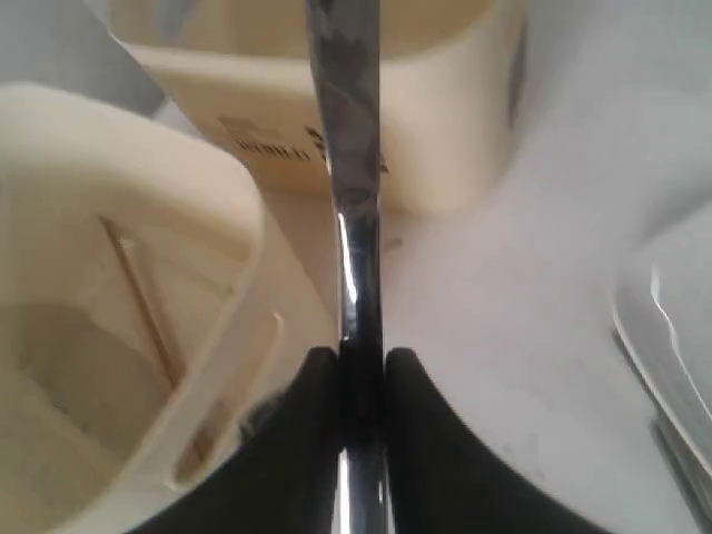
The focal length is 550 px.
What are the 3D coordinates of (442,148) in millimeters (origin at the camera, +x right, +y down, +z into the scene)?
(50, -54, 315)

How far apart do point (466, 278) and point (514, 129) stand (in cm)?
12.9

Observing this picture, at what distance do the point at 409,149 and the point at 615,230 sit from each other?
0.143 meters

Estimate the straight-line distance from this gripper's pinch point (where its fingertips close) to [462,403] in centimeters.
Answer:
21.9

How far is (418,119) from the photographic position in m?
0.290

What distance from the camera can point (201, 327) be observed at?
389 millimetres

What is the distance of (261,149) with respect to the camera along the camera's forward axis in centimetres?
37.2

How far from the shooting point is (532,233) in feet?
1.199

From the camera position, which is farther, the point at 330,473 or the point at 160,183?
the point at 160,183

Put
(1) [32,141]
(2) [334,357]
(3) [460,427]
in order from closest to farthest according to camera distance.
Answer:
1. (3) [460,427]
2. (2) [334,357]
3. (1) [32,141]

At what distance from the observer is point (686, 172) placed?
0.354m

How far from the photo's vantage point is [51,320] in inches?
16.41

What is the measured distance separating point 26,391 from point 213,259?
153 mm

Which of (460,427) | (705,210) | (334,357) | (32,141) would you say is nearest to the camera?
(460,427)

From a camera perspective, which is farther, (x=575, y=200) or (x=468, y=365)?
(x=575, y=200)

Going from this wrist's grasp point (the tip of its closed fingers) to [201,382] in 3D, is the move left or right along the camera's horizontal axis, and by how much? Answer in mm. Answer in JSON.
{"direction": "left", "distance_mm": 62}

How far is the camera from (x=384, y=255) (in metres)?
0.392

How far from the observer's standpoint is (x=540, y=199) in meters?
0.377

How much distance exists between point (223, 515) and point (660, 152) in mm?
385

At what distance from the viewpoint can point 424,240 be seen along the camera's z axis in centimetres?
38.8

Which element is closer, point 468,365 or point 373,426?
point 373,426

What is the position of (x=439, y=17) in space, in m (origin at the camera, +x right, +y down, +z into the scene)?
(0.064, -0.168, 0.411)

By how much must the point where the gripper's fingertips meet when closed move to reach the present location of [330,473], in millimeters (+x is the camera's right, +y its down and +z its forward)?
(-6, 9, -23)

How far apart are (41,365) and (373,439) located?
375 mm

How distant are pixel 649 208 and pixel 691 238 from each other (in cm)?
4.2

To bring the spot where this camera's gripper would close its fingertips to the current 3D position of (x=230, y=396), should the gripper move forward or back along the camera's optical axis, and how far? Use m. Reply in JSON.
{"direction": "forward", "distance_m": 0.131}

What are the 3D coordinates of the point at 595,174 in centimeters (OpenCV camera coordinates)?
(16.4, -4.6, 37.4)
